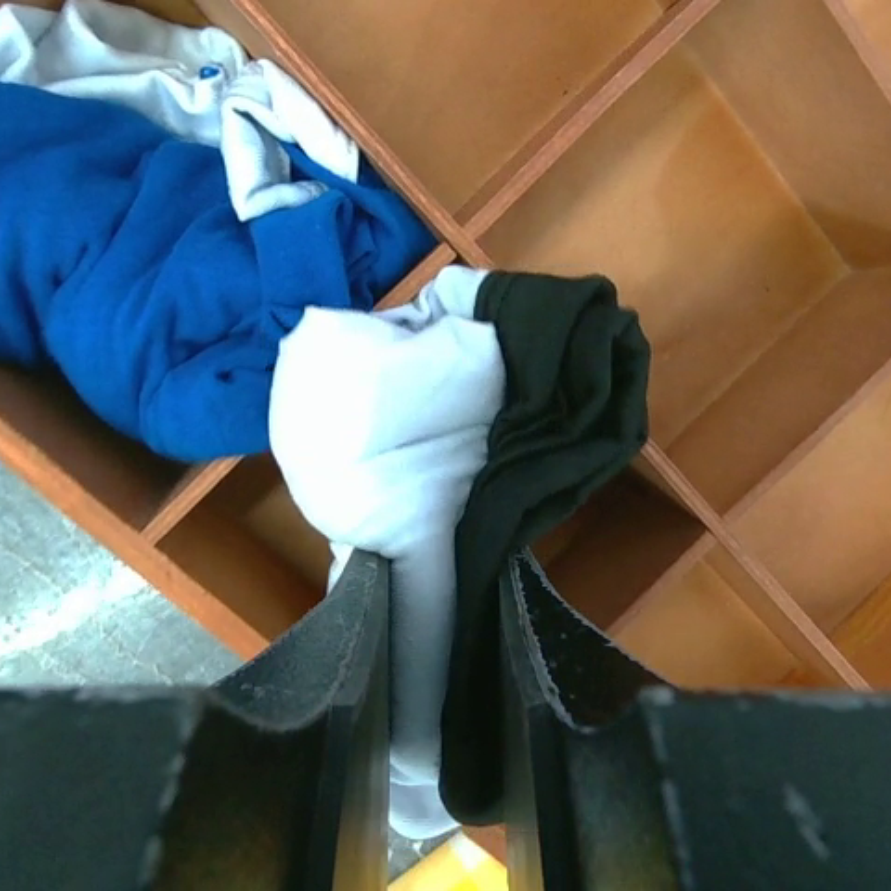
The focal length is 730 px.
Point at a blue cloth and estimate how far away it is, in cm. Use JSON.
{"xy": [51, 231], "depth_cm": 12.0}
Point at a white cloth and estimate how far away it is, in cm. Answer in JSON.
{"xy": [385, 398], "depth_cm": 12.4}
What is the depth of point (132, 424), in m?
0.14
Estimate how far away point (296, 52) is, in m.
0.12
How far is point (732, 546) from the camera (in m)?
0.16
